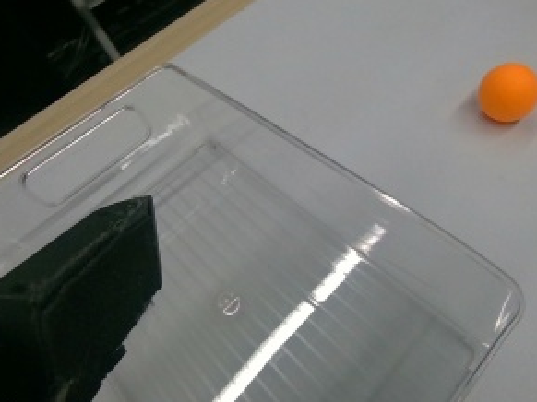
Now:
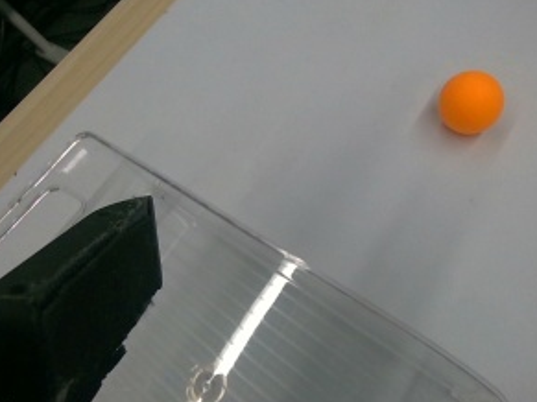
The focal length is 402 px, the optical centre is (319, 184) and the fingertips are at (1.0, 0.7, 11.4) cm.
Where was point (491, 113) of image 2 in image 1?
[528, 102]
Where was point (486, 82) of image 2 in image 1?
[524, 73]
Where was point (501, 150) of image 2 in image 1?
[534, 141]
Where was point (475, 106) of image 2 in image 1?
[513, 95]
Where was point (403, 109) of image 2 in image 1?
[445, 100]
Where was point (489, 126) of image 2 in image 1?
[526, 114]
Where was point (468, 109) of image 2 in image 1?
[506, 98]
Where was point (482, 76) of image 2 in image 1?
[521, 68]
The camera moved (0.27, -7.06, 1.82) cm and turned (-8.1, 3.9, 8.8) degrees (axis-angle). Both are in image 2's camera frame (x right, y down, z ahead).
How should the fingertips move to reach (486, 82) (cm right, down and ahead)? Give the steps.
In image 1: (524, 73)
Lens distortion: small
Corrected for the turn = (524, 73) rotated by (8.1, -3.9, -8.8) degrees = (477, -16)
Disparity in y = -16 - 82 = -98 px
Pixels from centre = -16 - 184 = -200 px
Depth = (focal length * move down - pixels from centre * move ahead) / disparity = (402 * (-7.06) - (-200) * 1.82) / (-98) = (-2838.12 - (-364)) / (-98) = -2474.12 / (-98) = 25.2 cm
Right of the camera = (x - centre x) * depth / focal length = (486 - 319) * 25.2 / 402 = 10.5 cm
Down from the camera = (y - centre y) * depth / focal length = (82 - 184) * 25.2 / 402 = -6.4 cm
Offset = (right, down, depth) - fingertips = (10.5, -6.4, 25.2) - (1.0, 0.7, 11.4) = (9.5, -7.1, 13.8) cm
Between the fingers? no
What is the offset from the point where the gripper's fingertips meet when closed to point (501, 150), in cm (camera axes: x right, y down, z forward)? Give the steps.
In image 1: (534, 141)
Lens distortion: small
Corrected for the turn = (534, 141) rotated by (8.1, -3.9, -8.8) degrees = (493, 54)
Disparity in y = 54 - 150 = -96 px
Pixels from centre = 54 - 184 = -130 px
Depth = (focal length * move down - pixels from centre * move ahead) / disparity = (402 * (-7.06) - (-130) * 1.82) / (-96) = (-2838.12 - (-236.6)) / (-96) = -2601.52 / (-96) = 27.1 cm
Right of the camera = (x - centre x) * depth / focal length = (501 - 319) * 27.1 / 402 = 12.3 cm
Down from the camera = (y - centre y) * depth / focal length = (150 - 184) * 27.1 / 402 = -2.3 cm
Offset = (right, down, depth) - fingertips = (12.3, -2.3, 27.1) - (1.0, 0.7, 11.4) = (11.3, -3.0, 15.7) cm
Between the fingers? no
